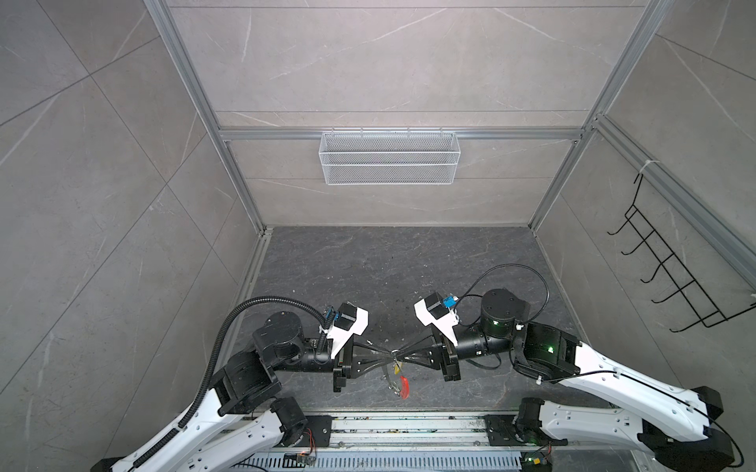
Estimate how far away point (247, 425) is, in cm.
60.2
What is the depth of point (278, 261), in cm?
111.9
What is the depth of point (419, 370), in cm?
84.8
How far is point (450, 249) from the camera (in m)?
1.15
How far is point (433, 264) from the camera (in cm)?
110.5
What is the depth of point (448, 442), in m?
0.74
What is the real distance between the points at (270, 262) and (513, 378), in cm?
93.0
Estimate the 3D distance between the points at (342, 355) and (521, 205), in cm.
102.9
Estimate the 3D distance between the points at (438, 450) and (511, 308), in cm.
51.6
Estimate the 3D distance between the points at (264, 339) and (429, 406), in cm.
56.4
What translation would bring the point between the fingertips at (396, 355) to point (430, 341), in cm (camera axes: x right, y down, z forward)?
5.7, -3.4, -3.0
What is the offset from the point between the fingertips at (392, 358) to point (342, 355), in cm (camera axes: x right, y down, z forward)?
-8.3, -2.1, -4.4
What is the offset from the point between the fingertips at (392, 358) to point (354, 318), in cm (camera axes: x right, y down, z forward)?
-6.1, -8.9, -7.2
